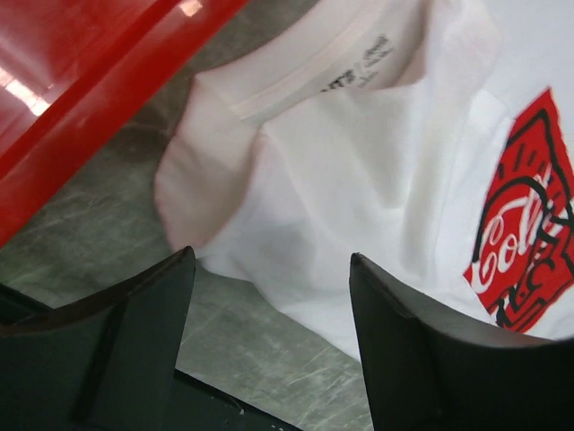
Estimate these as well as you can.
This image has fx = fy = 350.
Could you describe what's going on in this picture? A crumpled white garment with a red printed graphic lies beneath two dark gripper fingers. A shiny red object with a straight edge comes in from the upper left corner.
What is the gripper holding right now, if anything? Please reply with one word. Nothing
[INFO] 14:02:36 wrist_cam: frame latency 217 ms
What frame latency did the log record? The log recorded a frame latency of 217 ms.
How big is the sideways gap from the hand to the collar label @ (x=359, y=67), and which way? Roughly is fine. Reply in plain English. Lining my fingers up with the collar label @ (x=359, y=67) takes a sideways move of 5 cm to the right.
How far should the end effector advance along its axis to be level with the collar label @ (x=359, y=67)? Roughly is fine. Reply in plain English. Projected onto the approach axis, the distance from the fingertips to the collar label @ (x=359, y=67) comes to 12 cm.
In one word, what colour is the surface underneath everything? Grey
